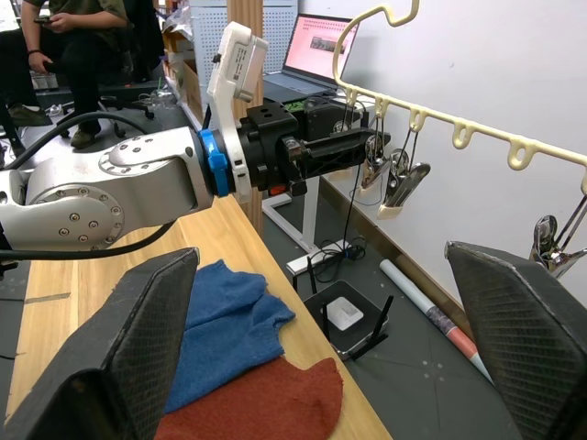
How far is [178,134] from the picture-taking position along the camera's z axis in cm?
24.8

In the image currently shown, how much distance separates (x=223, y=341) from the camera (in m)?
0.37

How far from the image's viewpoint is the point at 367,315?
1152 millimetres

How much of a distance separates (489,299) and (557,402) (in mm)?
25

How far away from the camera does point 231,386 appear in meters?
0.33

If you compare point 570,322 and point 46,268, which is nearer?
point 570,322

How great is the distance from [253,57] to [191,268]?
0.566ft

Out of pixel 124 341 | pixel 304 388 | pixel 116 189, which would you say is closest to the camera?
pixel 124 341

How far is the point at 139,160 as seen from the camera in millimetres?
228

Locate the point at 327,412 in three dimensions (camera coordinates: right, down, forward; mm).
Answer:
(30, 171, 314)

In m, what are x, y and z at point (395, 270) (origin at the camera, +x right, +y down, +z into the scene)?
(0.379, 0.194, 1.339)

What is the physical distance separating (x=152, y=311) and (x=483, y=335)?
0.08 metres

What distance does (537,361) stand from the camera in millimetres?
67

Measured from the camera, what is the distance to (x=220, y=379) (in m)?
0.33

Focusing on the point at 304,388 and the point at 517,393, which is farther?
the point at 304,388

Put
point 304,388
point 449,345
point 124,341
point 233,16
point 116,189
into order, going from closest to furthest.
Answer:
point 124,341 → point 116,189 → point 304,388 → point 233,16 → point 449,345

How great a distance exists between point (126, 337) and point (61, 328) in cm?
38.4

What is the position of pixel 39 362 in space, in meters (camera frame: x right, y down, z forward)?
(-0.241, 0.135, 0.334)

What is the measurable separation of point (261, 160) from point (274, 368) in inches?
8.27

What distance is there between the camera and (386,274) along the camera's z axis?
1.37 meters

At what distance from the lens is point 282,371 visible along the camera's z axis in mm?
347

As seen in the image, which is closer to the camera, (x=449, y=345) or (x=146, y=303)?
(x=146, y=303)

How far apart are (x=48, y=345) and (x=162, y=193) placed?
239 millimetres
